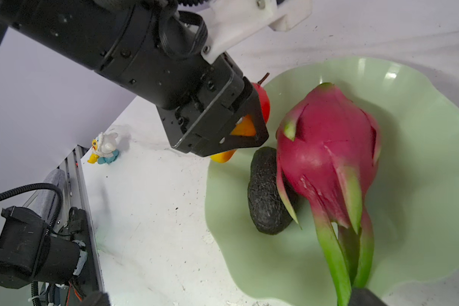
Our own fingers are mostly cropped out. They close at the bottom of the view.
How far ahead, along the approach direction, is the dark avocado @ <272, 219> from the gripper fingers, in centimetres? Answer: Counting only the direction the gripper points, the dark avocado @ <272, 219> is ahead of the jaw tips by 12.7 cm.
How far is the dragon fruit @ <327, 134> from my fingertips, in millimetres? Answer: Measured from the fingertips, the dragon fruit @ <327, 134> is 146 mm away.
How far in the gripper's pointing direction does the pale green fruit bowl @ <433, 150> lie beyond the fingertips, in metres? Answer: The forward distance from the fingertips along the gripper's pointing direction to the pale green fruit bowl @ <433, 150> is 0.112 m.
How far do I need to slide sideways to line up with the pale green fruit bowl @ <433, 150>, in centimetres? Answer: The off-center distance of the pale green fruit bowl @ <433, 150> from the gripper centerline is 15.9 cm right.
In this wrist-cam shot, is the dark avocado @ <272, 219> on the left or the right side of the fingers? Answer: Horizontally, the dark avocado @ <272, 219> is offset from the gripper to the right.
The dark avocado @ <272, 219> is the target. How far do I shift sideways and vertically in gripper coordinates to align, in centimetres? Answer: To line the gripper up with the dark avocado @ <272, 219> in its own frame, it should move 4.5 cm right and 6.8 cm down.
